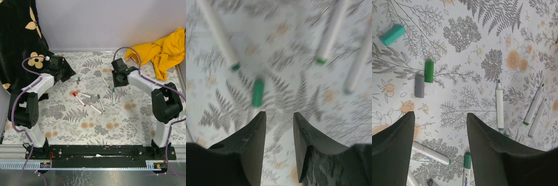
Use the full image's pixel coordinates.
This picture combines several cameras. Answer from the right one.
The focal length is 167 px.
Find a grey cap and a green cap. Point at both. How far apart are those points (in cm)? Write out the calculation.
Grey cap: at (419, 85), depth ≈ 23.5 cm
Green cap: at (429, 71), depth ≈ 23.6 cm
Difference in the image plane ≈ 2.4 cm
Depth difference = 23.6 − 23.5 = 0.1 cm
Distance = √(difference in the image plane² + depth difference²) = √(2.4² + 0.1²) = 2.4 cm
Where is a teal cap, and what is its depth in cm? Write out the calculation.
Location: (393, 35)
Edges: (382, 42), (403, 26)
Apparent span = √((403 − 382)² + (42 − 26)²) = 26 px
Actual span ≈ 3.2 cm
Distance = focal length × actual span / apparent span = 167 × 3.2 / 26 = 20.6 cm
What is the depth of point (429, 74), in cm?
23.6
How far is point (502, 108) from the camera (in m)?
0.34
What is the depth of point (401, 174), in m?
0.10
